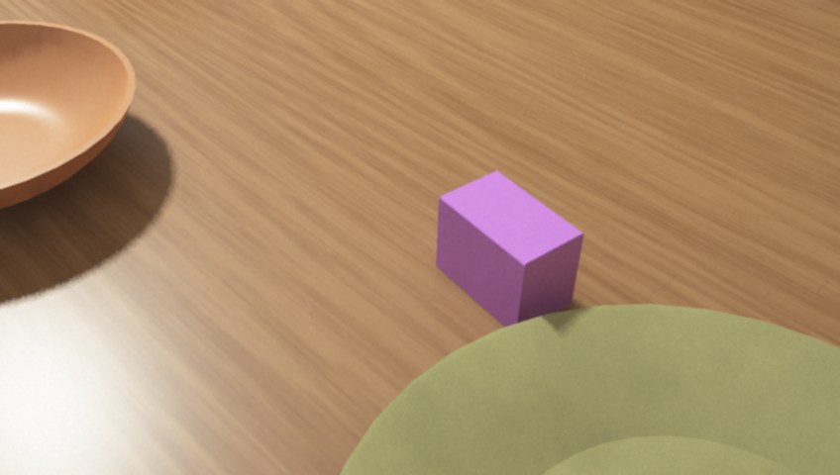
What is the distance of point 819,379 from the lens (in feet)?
0.982

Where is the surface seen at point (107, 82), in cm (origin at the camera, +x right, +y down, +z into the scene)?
(-14.7, -7.3, 42.4)

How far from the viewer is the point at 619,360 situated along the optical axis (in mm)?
307

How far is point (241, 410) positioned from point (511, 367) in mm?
92

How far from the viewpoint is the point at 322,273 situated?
355mm

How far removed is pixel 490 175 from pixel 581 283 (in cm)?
5.6

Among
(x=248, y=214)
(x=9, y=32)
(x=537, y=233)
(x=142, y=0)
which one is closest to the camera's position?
(x=537, y=233)

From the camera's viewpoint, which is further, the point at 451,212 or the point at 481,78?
the point at 481,78

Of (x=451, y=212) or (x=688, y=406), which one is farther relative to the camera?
(x=451, y=212)

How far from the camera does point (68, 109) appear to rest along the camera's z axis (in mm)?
430

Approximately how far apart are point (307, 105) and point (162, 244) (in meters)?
0.118

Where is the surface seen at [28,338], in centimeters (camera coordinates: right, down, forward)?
(-14.2, 3.7, 32.6)

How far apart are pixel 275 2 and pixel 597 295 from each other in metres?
0.292

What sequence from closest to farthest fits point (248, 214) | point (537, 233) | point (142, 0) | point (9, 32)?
point (537, 233) → point (248, 214) → point (9, 32) → point (142, 0)

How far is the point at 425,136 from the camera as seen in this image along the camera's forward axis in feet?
1.414

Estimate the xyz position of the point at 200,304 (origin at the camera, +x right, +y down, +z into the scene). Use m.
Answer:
(-0.083, 0.025, 0.341)

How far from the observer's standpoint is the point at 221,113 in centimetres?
44.2

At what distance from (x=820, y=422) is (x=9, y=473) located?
0.850ft

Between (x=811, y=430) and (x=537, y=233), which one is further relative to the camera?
(x=537, y=233)

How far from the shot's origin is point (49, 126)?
42.3 cm

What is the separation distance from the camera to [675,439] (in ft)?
0.959

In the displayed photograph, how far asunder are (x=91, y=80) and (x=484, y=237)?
0.224 meters

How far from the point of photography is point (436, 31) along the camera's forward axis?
1.681ft
